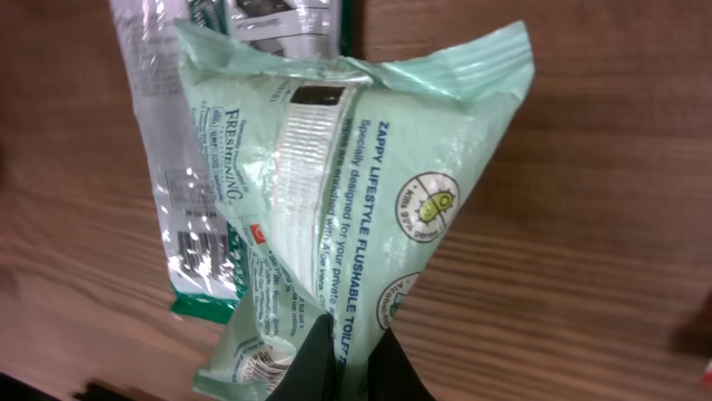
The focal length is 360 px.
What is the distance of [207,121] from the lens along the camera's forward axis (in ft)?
0.32

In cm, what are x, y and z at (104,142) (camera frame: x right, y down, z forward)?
(-16.4, -3.8, 23.5)

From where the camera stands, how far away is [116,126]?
8.89 inches

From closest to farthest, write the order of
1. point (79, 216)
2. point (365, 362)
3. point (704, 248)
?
point (365, 362), point (704, 248), point (79, 216)

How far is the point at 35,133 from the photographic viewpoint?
261mm

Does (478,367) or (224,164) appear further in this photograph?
(478,367)

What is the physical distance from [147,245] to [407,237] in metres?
0.24

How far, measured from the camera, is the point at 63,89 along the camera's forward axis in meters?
0.23

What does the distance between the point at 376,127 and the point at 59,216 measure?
1.053ft

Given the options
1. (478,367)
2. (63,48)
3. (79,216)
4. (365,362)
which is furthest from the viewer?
(79,216)

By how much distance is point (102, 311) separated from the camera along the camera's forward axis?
31.3 centimetres

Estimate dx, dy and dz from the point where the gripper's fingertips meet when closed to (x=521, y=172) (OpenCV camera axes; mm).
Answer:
(69, -46, 52)

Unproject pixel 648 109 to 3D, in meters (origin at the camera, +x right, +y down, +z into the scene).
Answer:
(0.103, -0.031, 0.125)

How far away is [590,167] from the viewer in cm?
13.7

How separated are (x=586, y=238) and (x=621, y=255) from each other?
1.4 centimetres

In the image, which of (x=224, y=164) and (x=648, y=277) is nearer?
(x=224, y=164)

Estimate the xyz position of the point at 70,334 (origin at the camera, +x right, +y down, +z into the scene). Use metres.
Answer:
(-0.278, 0.133, 0.352)

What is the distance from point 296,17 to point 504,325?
0.17 meters

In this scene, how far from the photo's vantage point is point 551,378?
173 millimetres

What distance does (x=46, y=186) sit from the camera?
0.28 meters

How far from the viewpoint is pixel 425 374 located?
202mm

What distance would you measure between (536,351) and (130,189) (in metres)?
0.26

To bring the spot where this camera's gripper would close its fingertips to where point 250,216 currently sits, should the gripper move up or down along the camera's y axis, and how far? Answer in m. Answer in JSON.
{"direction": "up", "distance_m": 0.031}

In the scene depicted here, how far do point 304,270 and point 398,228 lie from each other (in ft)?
0.08

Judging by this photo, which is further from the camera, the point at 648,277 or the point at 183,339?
the point at 183,339

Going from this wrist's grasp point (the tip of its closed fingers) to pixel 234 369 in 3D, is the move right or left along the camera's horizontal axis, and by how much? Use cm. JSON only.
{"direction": "left", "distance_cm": 3.8}

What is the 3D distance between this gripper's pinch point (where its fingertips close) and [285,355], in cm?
2.7
